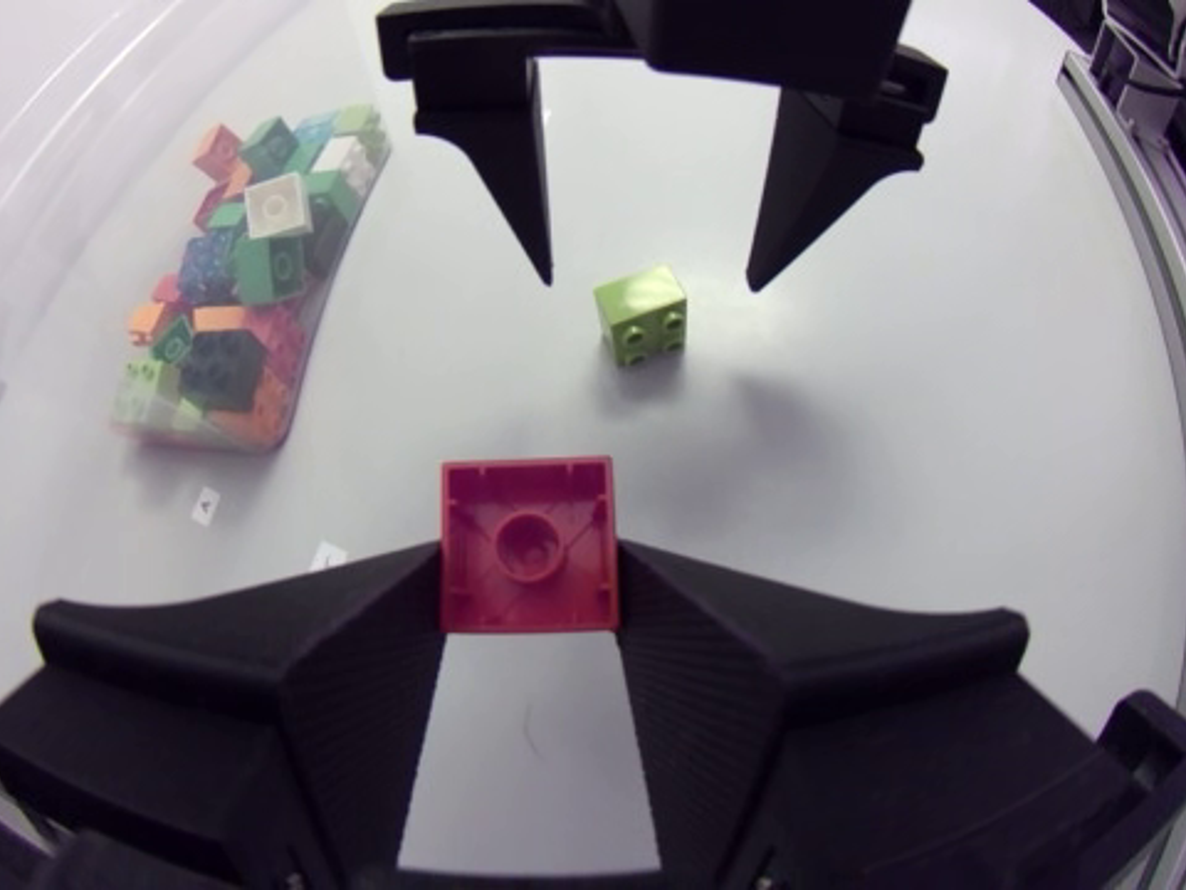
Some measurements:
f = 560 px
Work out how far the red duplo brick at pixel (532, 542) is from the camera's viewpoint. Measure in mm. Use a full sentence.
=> The estimated depth of the red duplo brick at pixel (532, 542) from the camera is 103mm.
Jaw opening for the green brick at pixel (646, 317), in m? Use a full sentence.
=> The span of the green brick at pixel (646, 317) from edge to edge is 0.034m.
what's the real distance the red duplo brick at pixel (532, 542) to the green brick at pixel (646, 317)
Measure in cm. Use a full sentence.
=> The estimated distance from the green brick at pixel (646, 317) to the red duplo brick at pixel (532, 542) is 12.5cm.
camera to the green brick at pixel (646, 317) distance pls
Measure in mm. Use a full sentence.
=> Along the camera's viewing axis, the green brick at pixel (646, 317) is 204mm out.
